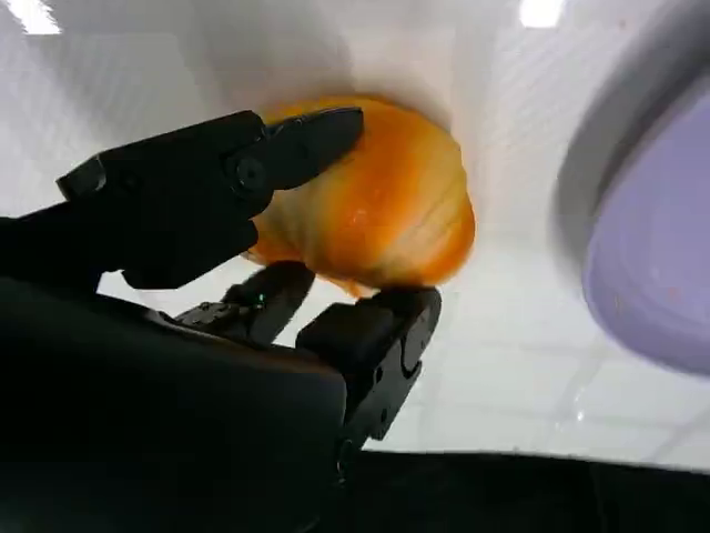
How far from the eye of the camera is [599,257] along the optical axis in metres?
0.158

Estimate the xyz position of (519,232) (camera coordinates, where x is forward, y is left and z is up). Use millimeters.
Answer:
(182, -69, 16)

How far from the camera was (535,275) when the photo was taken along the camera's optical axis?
20.1 centimetres

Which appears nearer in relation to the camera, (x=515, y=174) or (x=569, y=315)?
(x=515, y=174)

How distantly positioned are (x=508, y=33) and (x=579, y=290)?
0.417 ft

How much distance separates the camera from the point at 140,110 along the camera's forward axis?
0.162 meters

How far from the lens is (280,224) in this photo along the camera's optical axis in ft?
0.443

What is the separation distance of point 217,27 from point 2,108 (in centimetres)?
10.5

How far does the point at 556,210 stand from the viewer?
6.71 inches

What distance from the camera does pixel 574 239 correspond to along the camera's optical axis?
0.181 metres

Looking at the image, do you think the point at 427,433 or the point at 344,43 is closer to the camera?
the point at 344,43

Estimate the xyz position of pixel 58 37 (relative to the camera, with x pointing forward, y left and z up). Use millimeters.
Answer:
(145, 100, 79)

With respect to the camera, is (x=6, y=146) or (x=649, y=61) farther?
(x=6, y=146)

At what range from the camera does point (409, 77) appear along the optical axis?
0.454 ft

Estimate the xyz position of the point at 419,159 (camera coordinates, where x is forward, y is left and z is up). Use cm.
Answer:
(12.7, -1.9, 3.3)

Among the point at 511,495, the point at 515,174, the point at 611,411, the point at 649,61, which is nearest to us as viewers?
the point at 649,61

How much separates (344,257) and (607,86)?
0.095 metres

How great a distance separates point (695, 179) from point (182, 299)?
23.5cm

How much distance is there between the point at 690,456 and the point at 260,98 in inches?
15.74

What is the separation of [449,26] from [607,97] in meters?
0.054

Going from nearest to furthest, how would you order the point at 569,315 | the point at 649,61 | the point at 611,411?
the point at 649,61 → the point at 569,315 → the point at 611,411

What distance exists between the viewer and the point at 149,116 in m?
0.164

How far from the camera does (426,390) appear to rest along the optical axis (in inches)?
11.92
